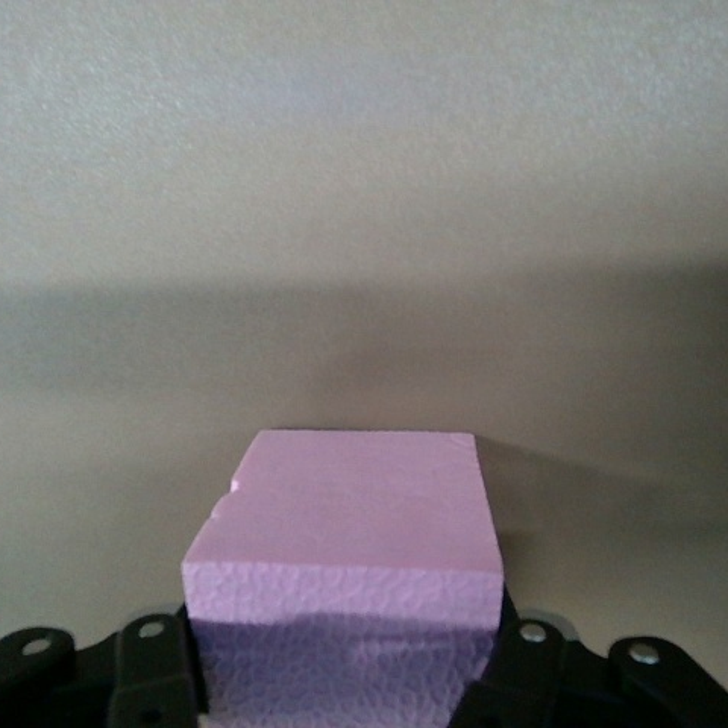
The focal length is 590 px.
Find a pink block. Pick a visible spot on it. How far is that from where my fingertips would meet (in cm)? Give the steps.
Where the fingertips would meet: at (359, 592), depth: about 16.4 cm
Pink block: at (342, 575), depth: about 11.0 cm
Ahead = object depth - fingertip depth = 11.0 - 16.4 = -5.4 cm
Right of the fingertips: about 0.0 cm
Down from the fingertips: about -2.4 cm
Straight-line distance = sqrt(ahead^2 + right^2 + down^2) = sqrt((-5.4)^2 + 0.0^2 + (-2.4)^2) = 5.9 cm
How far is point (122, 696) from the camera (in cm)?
8.7
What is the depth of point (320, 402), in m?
0.159
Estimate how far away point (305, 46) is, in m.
0.134
